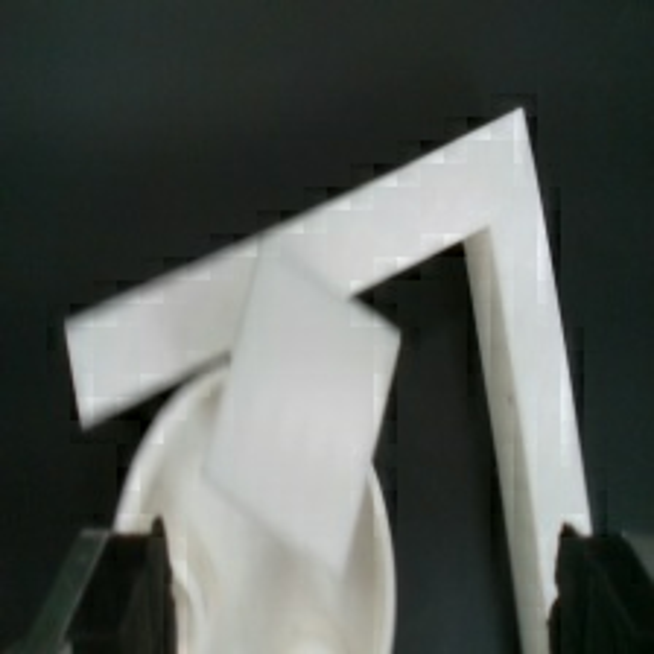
farther from lens, the surface at (465, 605) or the surface at (118, 404) = The surface at (465, 605)
the surface at (404, 144) observed depth = 200 millimetres
the surface at (124, 223) z-depth = 195 millimetres
measured depth of the surface at (404, 94) = 200 millimetres
depth to the surface at (115, 500) = 194 millimetres
camera range to the surface at (36, 62) = 194 millimetres
